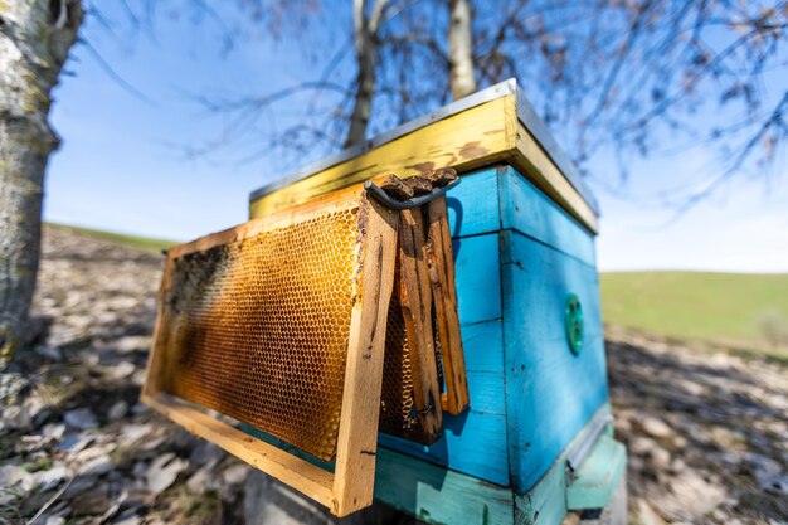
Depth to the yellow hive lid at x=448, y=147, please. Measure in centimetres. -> It's 62.0 centimetres away.
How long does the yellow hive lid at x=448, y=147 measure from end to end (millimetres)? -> Estimated 495 millimetres.
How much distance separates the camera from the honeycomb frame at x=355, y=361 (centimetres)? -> 43.4 centimetres from the camera.
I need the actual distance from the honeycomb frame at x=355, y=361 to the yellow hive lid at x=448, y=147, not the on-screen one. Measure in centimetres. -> Somewhere around 35.6 centimetres.
